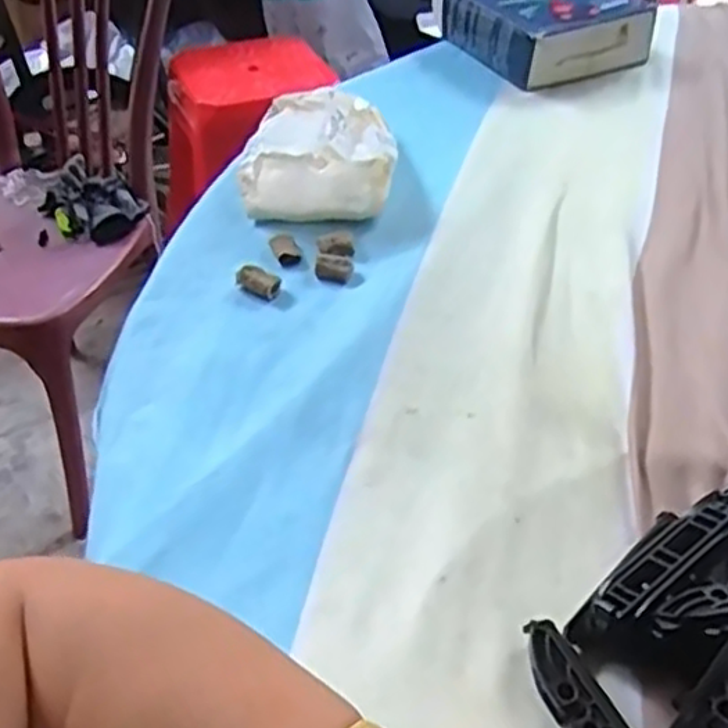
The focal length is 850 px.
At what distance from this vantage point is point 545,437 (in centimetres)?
44.6

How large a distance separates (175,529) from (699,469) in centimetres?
25.7

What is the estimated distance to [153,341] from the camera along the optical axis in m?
0.505

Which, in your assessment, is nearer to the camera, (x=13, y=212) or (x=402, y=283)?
(x=402, y=283)

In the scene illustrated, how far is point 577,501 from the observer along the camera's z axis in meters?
0.417

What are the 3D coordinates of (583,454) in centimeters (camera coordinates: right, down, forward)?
(11.2, 4.6, 43.8)

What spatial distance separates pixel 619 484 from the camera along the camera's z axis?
42.3 centimetres

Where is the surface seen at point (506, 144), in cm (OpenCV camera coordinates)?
(11.4, -17.5, 68.6)

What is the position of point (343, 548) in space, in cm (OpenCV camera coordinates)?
(-1.0, 8.6, 39.4)

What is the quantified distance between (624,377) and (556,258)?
0.393 ft

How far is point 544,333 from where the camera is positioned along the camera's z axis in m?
0.510

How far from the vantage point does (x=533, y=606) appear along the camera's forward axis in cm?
37.0

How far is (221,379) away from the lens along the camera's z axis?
0.475m

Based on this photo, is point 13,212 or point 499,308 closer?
point 499,308

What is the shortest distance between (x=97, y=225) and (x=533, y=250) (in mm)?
949

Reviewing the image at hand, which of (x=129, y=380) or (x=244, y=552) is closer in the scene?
(x=244, y=552)

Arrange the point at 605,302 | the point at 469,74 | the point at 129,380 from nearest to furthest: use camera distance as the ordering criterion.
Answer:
the point at 129,380, the point at 605,302, the point at 469,74

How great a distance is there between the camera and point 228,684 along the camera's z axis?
0.908 feet

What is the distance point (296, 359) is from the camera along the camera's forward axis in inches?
19.38

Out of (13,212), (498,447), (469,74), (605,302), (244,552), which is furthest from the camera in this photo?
(13,212)

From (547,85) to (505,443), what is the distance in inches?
17.68

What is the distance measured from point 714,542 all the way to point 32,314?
1054 mm

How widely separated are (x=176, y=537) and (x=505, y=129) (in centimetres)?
46.7
